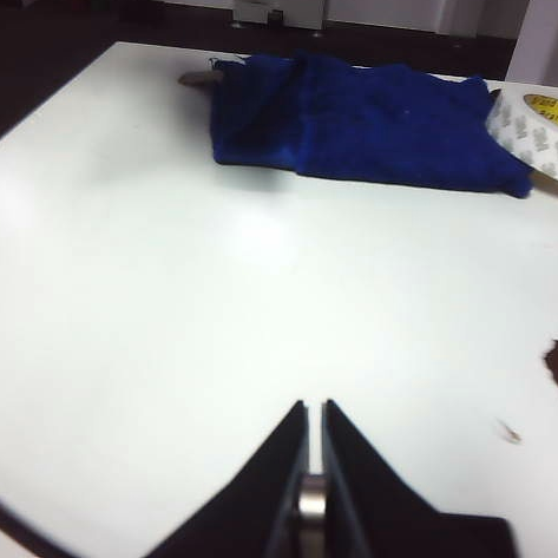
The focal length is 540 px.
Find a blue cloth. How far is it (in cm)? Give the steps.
Location: (310, 115)
Opposite edges: (212, 102), (489, 136)
Apparent span = √((489 - 212)² + (136 - 102)²) = 279 px
Actual span ≈ 19.9 cm
Depth = focal length · actual span / apparent span = 540 · 19.9 / 279 = 38.5 cm
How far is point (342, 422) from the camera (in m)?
0.088
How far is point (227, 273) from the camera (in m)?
0.255
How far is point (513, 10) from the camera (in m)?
2.801
